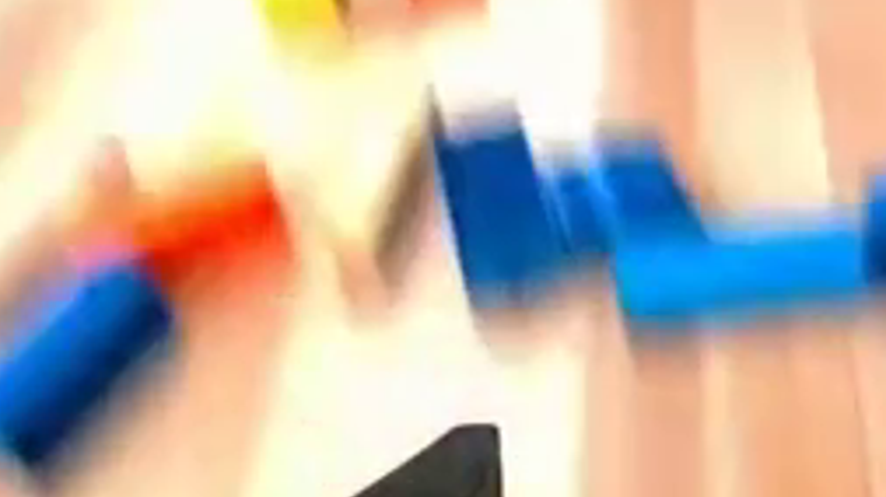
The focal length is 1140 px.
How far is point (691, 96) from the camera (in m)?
0.426
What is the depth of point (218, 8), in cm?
47.9
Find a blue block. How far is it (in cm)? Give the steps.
Position in the image: (99, 323)
Edges: (21, 319), (103, 400)
Span in the image = √((103 - 21)² + (400 - 319)²) = 115 px
Real span ≈ 3.2 cm
Depth = focal length · real span / span in the image = 1140 · 3.2 / 115 = 31.7 cm
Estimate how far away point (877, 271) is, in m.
0.348
